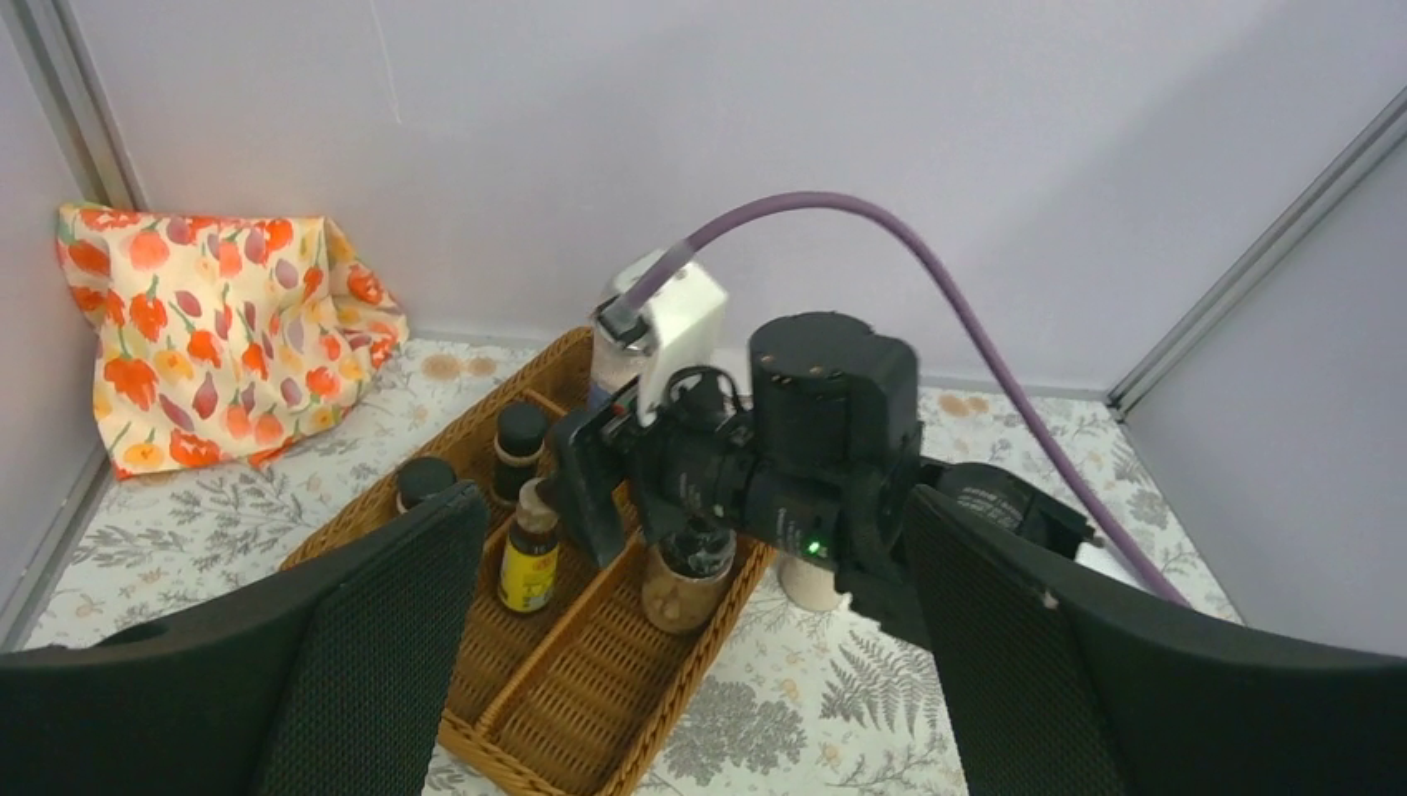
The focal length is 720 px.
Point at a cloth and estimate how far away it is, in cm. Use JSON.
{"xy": [199, 332], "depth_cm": 56.8}
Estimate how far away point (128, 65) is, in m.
0.549
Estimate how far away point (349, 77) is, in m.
0.575
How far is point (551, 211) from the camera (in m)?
0.693
